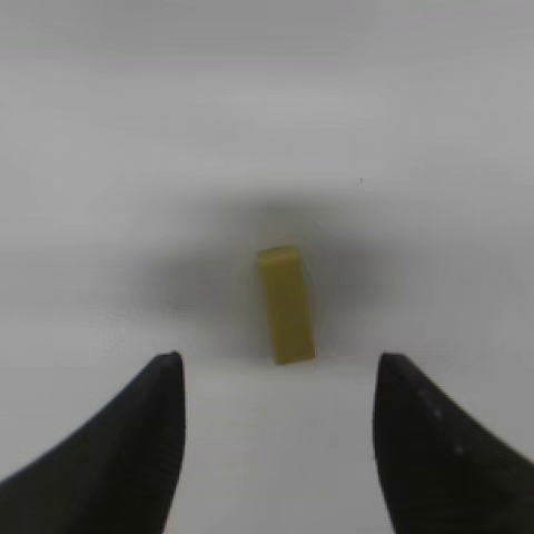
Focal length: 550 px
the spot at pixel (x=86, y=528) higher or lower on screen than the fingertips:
lower
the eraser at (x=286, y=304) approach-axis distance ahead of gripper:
4.7 cm
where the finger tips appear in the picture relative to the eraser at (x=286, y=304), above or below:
below
